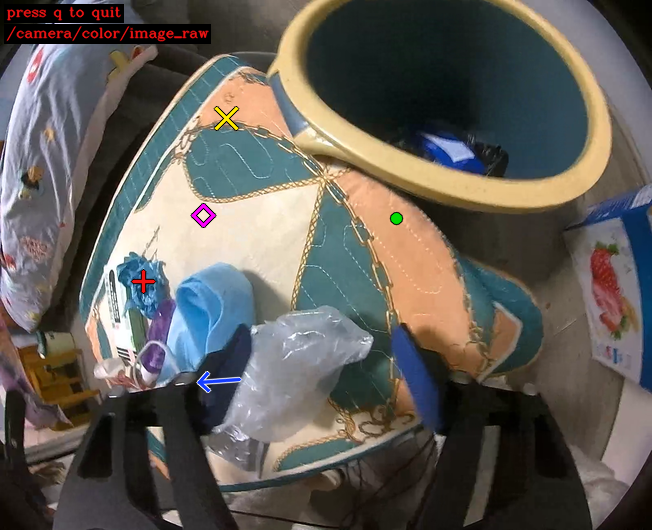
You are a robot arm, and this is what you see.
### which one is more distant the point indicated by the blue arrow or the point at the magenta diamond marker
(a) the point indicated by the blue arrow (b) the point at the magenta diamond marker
b

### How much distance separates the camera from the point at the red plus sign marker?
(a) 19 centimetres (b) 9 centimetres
a

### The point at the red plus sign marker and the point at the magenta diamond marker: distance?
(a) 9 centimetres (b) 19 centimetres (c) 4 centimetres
a

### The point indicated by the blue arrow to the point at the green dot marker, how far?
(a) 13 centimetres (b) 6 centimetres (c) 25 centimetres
a

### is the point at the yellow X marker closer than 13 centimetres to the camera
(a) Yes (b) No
b

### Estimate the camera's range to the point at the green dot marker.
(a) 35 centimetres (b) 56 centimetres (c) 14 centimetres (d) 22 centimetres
c

